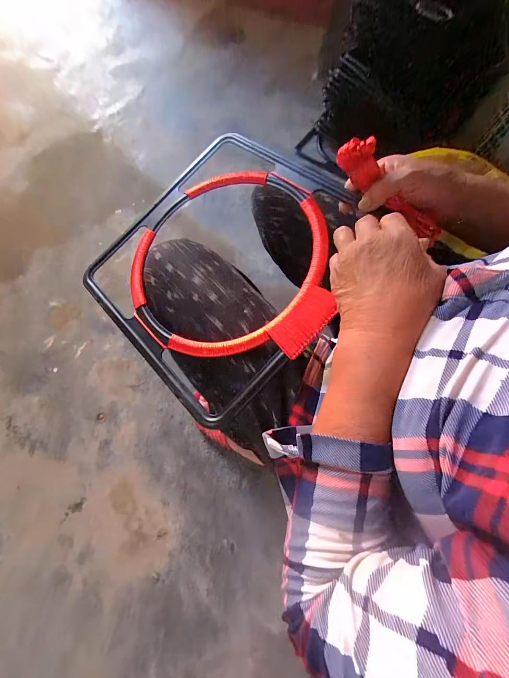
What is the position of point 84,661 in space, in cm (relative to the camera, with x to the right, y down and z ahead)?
(-31.3, 59.5, 55.2)

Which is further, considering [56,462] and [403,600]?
[56,462]

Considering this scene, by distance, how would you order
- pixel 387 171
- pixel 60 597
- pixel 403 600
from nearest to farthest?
pixel 403 600
pixel 387 171
pixel 60 597

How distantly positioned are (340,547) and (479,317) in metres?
0.196

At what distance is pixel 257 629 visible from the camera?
1.922 ft

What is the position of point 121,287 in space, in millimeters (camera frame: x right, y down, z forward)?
(-378, -148, 852)

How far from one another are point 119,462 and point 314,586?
23.34 inches

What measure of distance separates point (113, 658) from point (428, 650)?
0.705m

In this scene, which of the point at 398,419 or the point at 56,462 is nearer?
the point at 398,419

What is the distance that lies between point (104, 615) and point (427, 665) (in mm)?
694

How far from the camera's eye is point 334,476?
0.742 ft

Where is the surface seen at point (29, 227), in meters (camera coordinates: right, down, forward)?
(-0.703, -0.348, 0.934)

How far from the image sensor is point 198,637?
0.572 meters

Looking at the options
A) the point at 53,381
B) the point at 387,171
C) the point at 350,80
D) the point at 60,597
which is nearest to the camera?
the point at 387,171

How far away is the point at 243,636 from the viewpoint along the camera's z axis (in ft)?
1.901

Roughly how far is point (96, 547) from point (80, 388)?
34.8 centimetres

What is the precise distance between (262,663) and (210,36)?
172.7cm

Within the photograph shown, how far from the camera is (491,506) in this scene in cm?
14.3

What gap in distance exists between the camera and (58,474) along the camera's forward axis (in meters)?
0.673

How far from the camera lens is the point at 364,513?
216 mm

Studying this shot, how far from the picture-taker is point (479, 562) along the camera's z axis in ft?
0.461

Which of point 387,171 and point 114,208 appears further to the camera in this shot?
point 114,208

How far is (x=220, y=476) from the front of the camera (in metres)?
0.677
